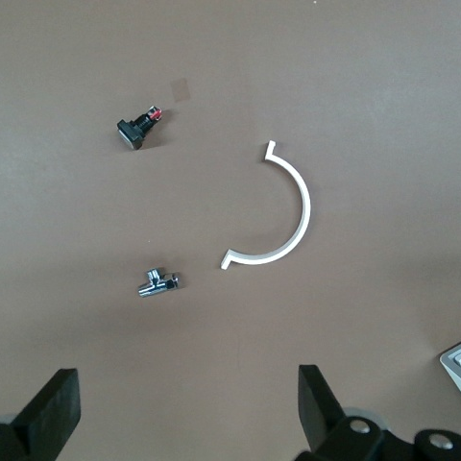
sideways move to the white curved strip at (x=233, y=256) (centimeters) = 4 right
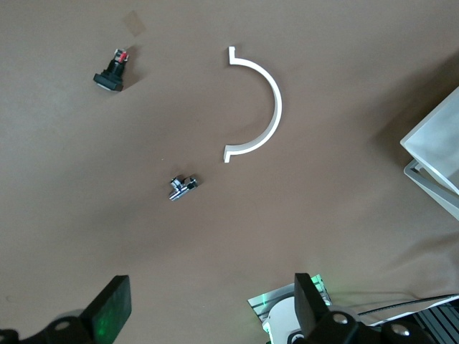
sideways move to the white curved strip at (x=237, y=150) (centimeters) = 2 right
